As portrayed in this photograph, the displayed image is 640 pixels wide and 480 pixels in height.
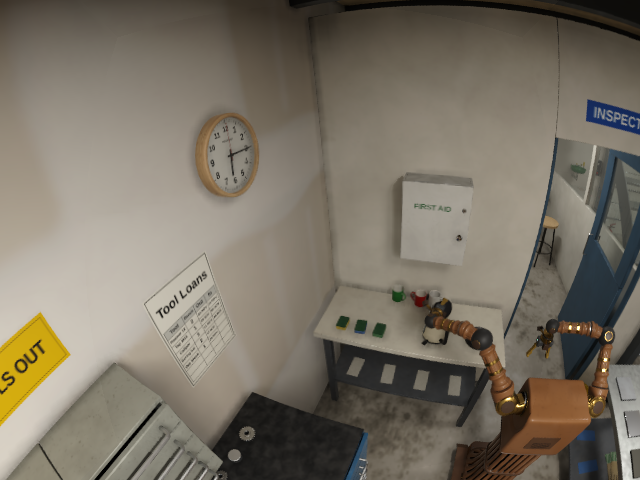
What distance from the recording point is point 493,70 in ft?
3.78

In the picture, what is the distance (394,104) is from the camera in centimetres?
145.9

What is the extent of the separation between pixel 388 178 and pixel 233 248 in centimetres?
100.7

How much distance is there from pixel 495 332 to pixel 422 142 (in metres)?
1.24

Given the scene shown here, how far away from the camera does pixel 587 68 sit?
2.946ft

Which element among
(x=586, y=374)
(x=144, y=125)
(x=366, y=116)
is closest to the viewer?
(x=144, y=125)

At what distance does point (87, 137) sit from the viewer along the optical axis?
1.721 feet

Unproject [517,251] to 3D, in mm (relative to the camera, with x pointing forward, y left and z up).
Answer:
(1554, -1206, -70)

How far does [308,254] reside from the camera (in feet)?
5.77

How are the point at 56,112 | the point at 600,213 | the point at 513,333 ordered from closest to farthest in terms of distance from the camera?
the point at 56,112 < the point at 600,213 < the point at 513,333

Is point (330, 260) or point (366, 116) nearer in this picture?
point (366, 116)

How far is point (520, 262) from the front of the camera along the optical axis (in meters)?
1.58

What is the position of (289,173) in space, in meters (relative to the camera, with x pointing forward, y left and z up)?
(1.442, 0.150, 0.327)

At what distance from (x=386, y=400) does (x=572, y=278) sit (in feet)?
9.04

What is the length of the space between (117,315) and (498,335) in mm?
1934

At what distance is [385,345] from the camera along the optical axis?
1669 millimetres

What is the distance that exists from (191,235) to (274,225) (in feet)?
1.69

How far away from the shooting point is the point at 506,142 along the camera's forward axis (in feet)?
4.28

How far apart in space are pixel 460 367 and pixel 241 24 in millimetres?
2538

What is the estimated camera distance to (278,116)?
1.28m

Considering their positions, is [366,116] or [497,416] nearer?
[366,116]

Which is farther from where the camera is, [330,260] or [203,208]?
[330,260]

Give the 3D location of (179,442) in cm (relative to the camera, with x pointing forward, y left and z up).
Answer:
(55.7, 34.2, -49.4)
